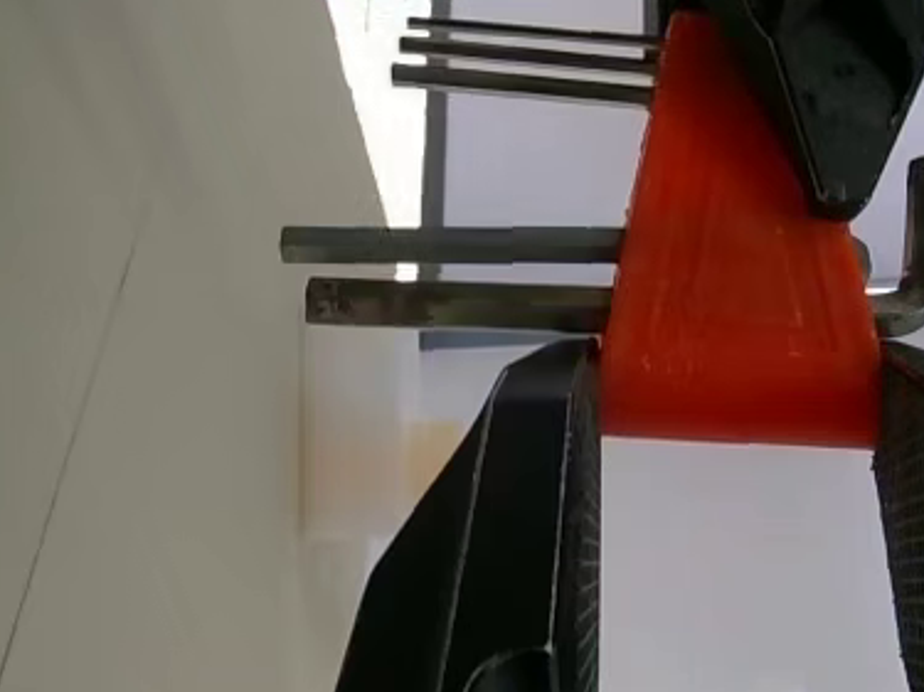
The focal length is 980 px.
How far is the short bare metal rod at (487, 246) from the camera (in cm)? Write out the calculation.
Physical span ≈ 3.8 cm
Edge pixels: (282, 246), (619, 246)
Apparent span = 619 − 282 = 337 px
Depth = focal length × physical span / apparent span = 980 × 3.8 / 337 = 11.1 cm
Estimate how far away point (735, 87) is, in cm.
11.1
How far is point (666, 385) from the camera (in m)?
0.09
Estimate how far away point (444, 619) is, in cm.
6.3
